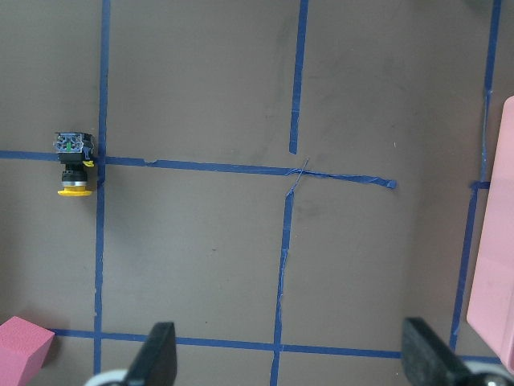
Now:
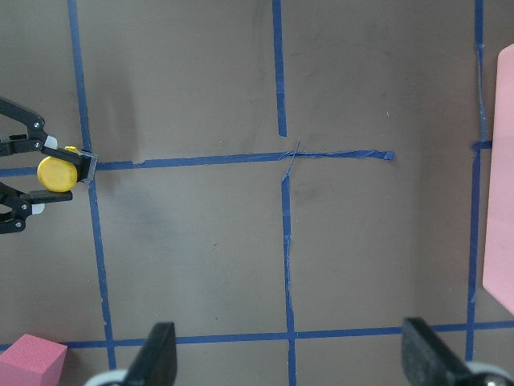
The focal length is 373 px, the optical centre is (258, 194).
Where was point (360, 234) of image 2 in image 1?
[355, 256]
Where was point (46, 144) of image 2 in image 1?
moved
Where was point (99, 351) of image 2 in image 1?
[86, 342]
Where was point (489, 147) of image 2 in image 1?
[487, 188]
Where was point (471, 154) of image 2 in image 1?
[469, 193]
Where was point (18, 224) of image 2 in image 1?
moved
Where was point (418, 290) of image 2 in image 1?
[404, 317]
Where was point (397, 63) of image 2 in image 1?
[409, 97]
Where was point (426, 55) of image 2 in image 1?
[436, 94]
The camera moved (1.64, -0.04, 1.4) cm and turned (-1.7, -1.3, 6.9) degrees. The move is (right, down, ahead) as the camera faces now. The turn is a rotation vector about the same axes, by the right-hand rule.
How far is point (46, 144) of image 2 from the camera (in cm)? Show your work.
In image 1: it moved, so can't triangulate
Estimated depth ≈ 36.1 cm
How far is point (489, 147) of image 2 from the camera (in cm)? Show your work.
In image 1: (487, 188)
Lens distortion: small
With the camera's turn undone = (487, 188) rotated by (1.7, 1.3, -6.9) degrees = (496, 148)
Disparity in x = 496 − 489 = 7 px, too small to triangulate
Estimated depth ≈ 45.1 cm
